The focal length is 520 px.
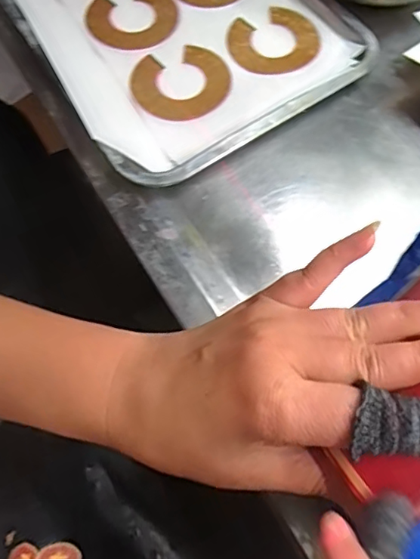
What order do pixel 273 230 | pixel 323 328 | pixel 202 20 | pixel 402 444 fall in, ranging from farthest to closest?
pixel 202 20
pixel 273 230
pixel 323 328
pixel 402 444

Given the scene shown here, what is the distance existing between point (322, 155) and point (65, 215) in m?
1.111

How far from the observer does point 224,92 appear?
0.416 metres

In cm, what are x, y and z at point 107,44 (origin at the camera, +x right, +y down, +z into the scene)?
(-9.4, -21.2, 44.4)

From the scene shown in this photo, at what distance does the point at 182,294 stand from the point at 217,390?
13.4cm

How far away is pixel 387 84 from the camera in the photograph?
42.8cm

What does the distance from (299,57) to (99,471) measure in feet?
1.153

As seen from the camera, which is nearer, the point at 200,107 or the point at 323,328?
the point at 323,328

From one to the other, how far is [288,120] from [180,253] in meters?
0.134

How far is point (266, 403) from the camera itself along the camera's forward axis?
0.741 feet

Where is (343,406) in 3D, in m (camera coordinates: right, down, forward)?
(0.055, 0.049, 0.226)

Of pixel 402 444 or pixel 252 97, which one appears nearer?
pixel 402 444

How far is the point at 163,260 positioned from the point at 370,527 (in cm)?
20.3

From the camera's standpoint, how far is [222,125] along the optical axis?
39.9 centimetres

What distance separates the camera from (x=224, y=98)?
0.413 metres

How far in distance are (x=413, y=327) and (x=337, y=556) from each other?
0.091 m

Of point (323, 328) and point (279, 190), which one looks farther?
point (279, 190)

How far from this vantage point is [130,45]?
444 mm

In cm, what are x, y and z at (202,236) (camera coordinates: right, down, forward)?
(-0.5, -3.3, 38.4)

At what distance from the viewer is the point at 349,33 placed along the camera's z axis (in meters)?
0.422

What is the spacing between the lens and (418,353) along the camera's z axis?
23.0cm

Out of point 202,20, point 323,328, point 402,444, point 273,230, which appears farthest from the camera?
point 202,20

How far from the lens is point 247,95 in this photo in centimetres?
40.8
